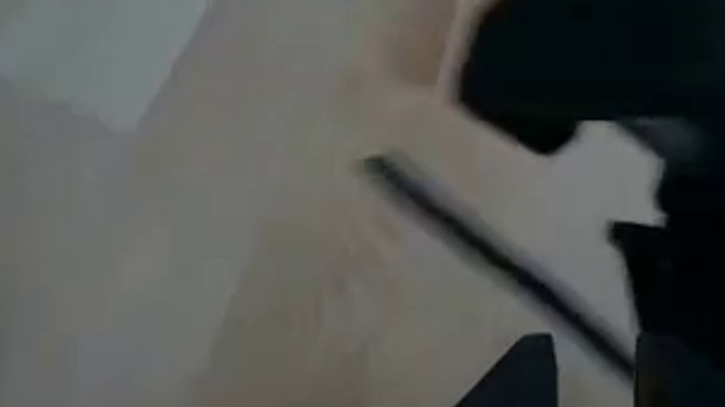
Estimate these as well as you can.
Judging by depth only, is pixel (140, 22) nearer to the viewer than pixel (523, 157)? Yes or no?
yes
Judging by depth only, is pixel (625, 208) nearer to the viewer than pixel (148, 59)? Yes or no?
no
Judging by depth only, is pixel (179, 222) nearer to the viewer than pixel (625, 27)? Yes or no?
no
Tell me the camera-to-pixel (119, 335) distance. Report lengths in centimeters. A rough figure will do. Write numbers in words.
twenty-one centimetres
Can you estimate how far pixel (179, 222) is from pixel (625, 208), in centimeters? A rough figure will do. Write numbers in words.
nineteen centimetres
